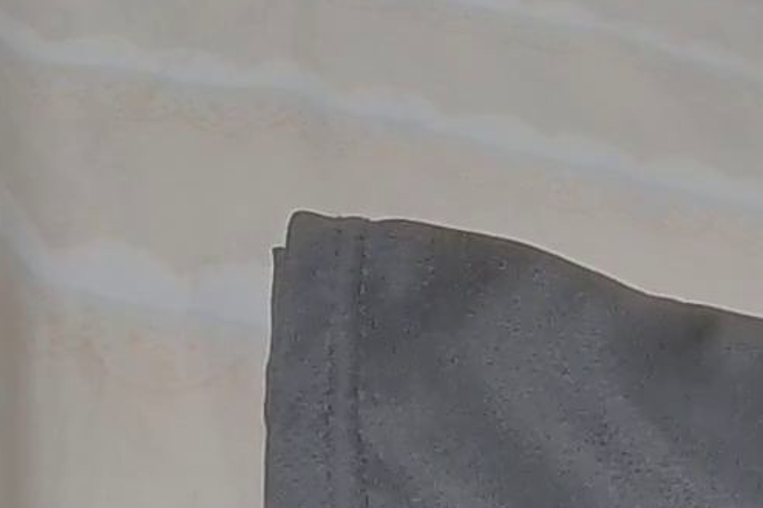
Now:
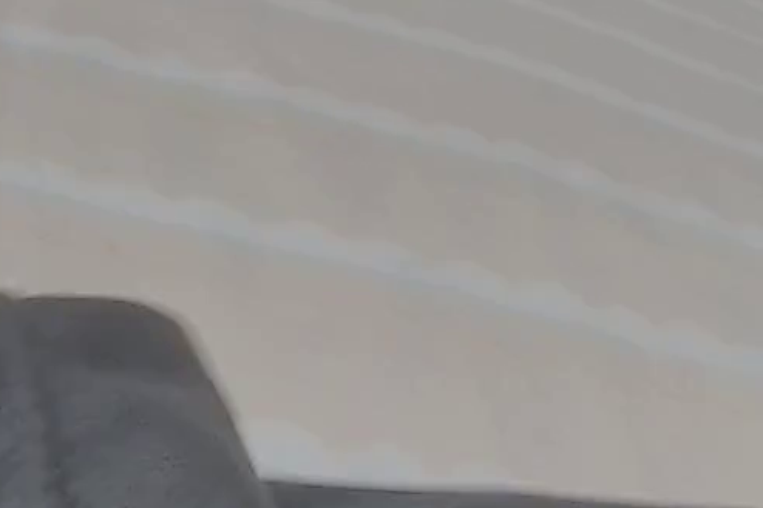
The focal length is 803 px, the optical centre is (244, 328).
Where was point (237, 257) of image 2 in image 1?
[636, 196]
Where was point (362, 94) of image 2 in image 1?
[681, 28]
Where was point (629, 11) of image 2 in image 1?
out of view
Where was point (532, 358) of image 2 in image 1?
out of view
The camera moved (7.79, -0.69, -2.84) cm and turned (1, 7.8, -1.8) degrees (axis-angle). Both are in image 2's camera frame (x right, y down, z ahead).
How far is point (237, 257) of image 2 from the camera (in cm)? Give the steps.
In image 1: (636, 196)
Lens distortion: too large to triangulate
Depth ≈ 23.7 cm
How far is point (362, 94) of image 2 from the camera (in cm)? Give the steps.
In image 1: (681, 28)
Lens distortion: too large to triangulate
Depth ≈ 30.6 cm
